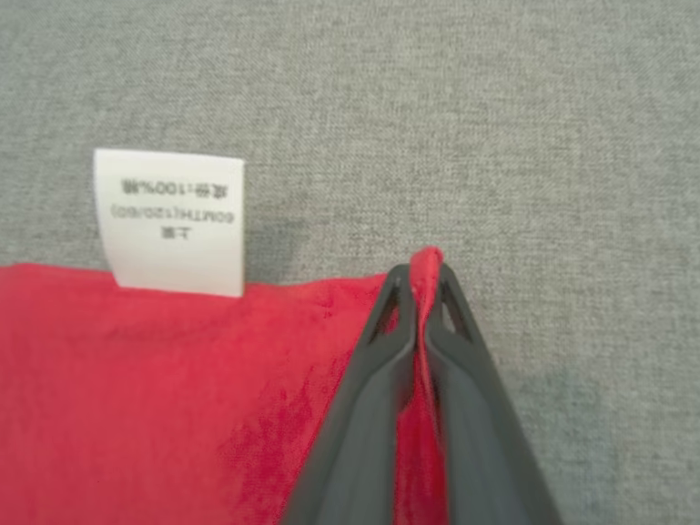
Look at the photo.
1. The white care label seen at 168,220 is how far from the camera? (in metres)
roughly 0.094 metres
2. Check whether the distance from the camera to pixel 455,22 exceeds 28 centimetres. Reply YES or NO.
NO
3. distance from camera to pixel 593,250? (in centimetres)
roughly 10.2 centimetres
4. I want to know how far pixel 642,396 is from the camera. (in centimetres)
roughly 9.2 centimetres
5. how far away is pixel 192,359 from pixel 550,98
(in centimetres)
roughly 11.2 centimetres
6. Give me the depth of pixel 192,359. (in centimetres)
roughly 10.7 centimetres
